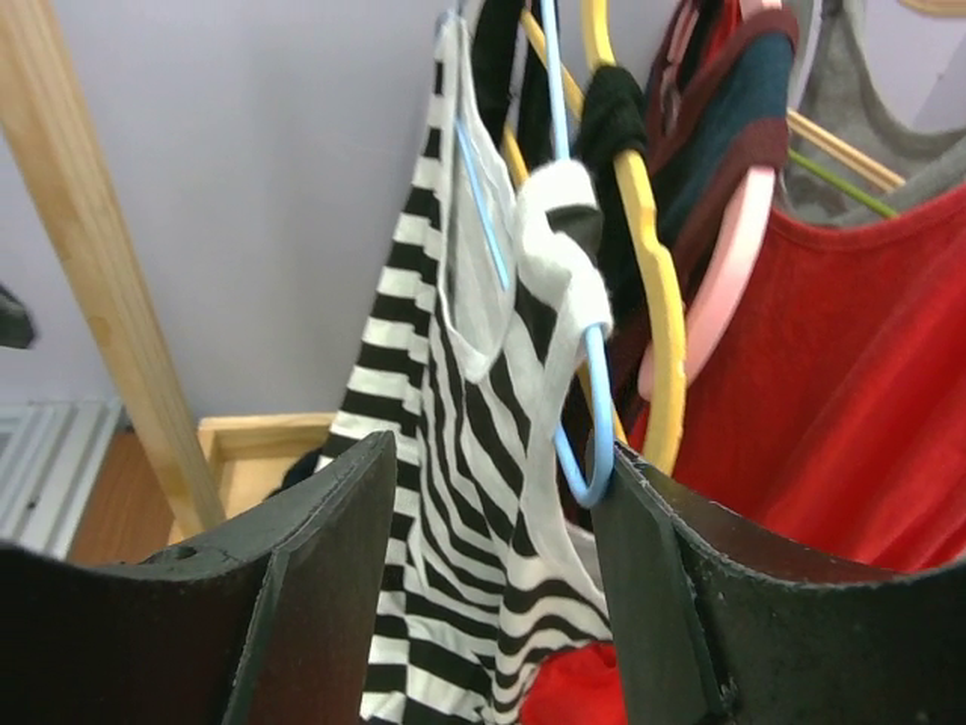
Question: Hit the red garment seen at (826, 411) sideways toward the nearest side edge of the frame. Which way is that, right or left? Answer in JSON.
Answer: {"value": "right"}

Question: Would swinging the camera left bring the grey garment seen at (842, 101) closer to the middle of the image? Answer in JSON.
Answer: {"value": "no"}

